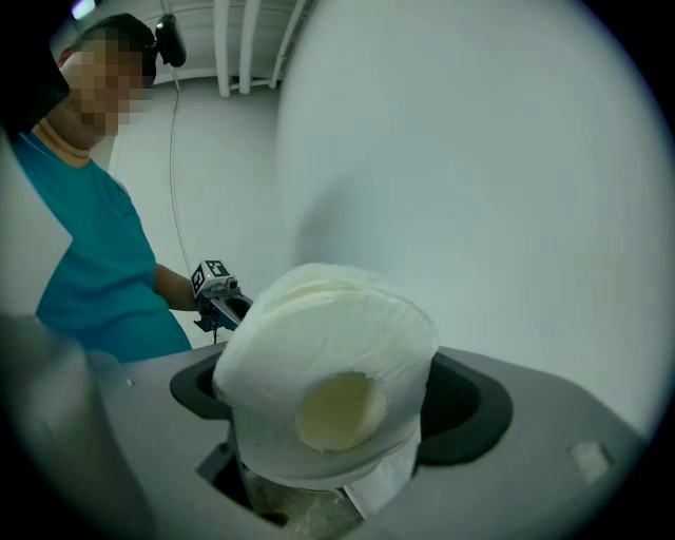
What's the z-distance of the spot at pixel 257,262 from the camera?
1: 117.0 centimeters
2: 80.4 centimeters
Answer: 1
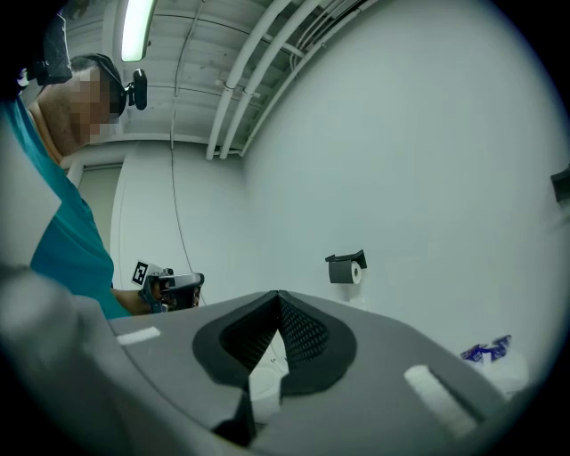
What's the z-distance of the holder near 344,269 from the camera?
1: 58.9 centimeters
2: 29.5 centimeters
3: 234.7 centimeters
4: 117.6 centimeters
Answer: 1
